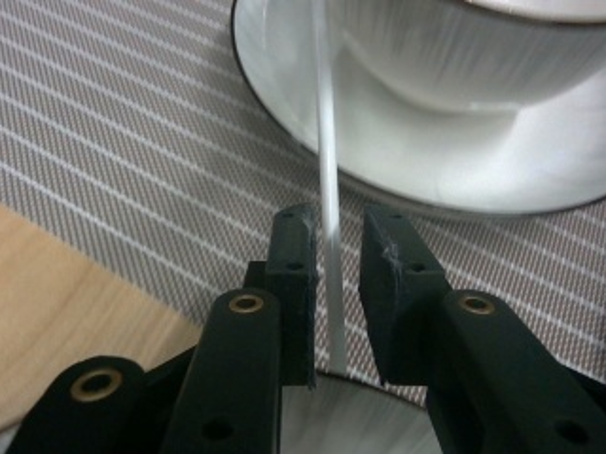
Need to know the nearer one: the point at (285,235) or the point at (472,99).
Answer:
The point at (285,235)
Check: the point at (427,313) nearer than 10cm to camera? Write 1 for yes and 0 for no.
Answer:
1
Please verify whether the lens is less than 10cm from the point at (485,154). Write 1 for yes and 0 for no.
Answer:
0
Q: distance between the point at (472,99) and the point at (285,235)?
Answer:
9cm
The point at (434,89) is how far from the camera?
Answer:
14cm
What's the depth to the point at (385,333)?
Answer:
8cm
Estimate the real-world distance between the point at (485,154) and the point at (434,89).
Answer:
5cm
